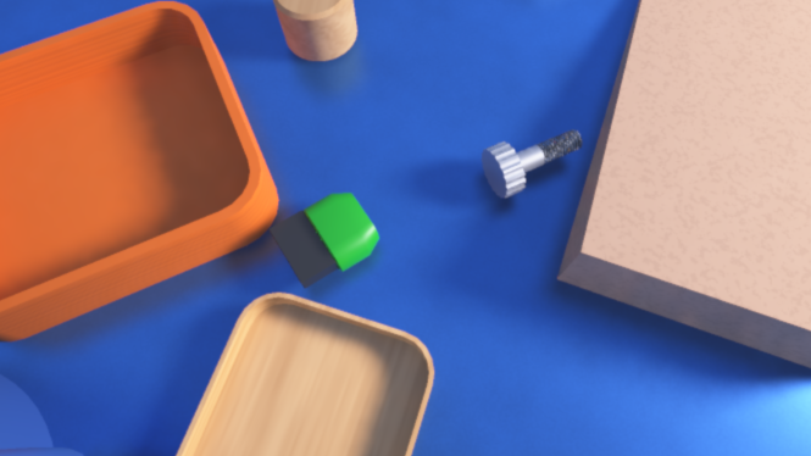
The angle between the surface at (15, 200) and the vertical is 90°.
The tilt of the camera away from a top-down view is 22°.
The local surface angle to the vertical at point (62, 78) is 2°.
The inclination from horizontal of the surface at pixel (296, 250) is 0°.
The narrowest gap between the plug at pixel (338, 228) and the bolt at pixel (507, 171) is 47 millimeters.
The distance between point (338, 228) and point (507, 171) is 61 millimeters.
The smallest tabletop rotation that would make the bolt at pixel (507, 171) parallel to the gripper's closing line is 24°.
